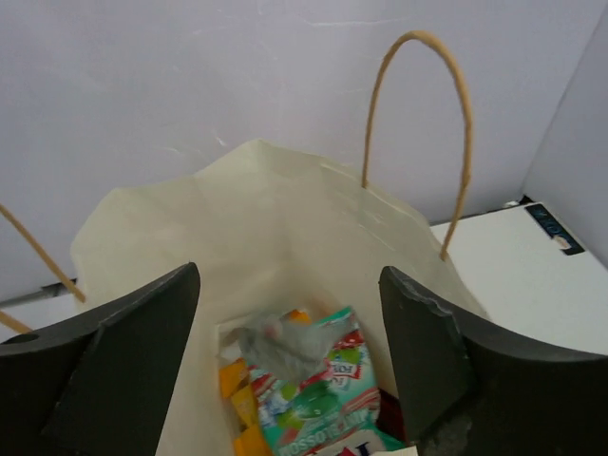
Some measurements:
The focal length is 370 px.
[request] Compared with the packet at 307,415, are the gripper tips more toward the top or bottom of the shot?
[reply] top
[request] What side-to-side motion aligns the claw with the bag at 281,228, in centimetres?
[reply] 1.6 to the left
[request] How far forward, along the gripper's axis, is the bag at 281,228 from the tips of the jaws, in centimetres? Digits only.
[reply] 14.5
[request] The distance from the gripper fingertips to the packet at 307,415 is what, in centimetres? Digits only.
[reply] 22.8
